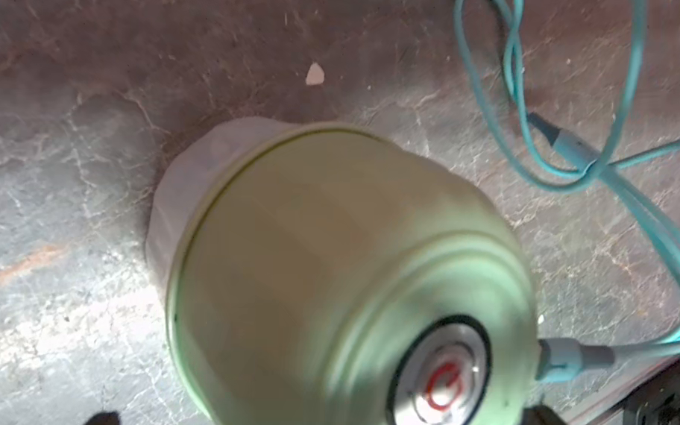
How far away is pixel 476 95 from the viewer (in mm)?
252

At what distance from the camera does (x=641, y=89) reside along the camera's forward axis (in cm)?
32.9

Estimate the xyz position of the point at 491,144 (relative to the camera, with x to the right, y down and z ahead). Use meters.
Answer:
(0.080, -0.035, 0.267)

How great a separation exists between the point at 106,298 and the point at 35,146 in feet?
0.185

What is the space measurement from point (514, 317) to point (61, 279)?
0.144 m

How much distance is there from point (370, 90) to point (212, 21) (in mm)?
75

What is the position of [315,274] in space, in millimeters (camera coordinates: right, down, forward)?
(-5, 11, 99)

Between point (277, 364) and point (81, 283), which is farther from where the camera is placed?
point (81, 283)

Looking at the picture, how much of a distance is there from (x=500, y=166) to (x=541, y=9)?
0.268ft

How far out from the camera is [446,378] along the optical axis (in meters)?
0.111

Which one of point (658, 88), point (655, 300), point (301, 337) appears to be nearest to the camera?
point (301, 337)

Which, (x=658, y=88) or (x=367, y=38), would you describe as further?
(x=658, y=88)

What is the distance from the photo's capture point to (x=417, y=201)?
0.106 m

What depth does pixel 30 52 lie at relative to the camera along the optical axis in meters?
0.149

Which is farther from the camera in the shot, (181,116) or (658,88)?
(658,88)

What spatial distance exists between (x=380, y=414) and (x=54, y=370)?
13.2 cm

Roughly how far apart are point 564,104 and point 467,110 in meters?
0.077

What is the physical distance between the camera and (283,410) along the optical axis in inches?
3.87

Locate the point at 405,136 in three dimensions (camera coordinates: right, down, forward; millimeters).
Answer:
(31, -34, 235)

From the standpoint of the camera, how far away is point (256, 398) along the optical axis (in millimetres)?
100

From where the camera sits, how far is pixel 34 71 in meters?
0.151

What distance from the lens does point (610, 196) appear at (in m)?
0.338

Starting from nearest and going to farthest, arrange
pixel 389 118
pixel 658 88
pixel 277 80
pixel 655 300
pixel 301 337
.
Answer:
pixel 301 337
pixel 277 80
pixel 389 118
pixel 658 88
pixel 655 300
